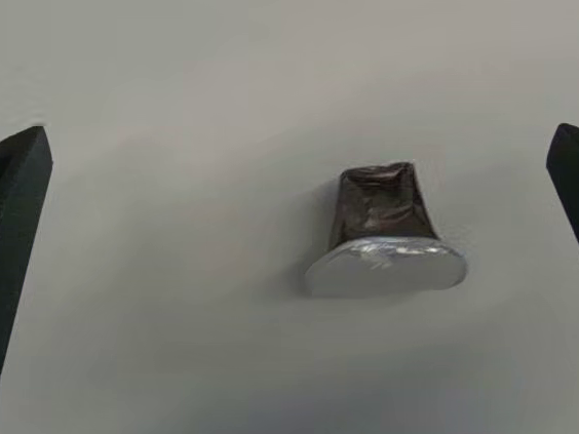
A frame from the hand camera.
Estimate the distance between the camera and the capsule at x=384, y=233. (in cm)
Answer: 15
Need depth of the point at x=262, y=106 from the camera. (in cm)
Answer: 17
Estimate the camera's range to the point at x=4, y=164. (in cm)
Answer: 10
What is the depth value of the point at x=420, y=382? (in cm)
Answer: 17
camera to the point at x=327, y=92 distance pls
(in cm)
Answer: 17
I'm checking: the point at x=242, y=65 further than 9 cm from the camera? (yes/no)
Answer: yes
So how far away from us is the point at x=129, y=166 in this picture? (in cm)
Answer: 17
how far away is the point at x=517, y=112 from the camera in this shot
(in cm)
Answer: 18
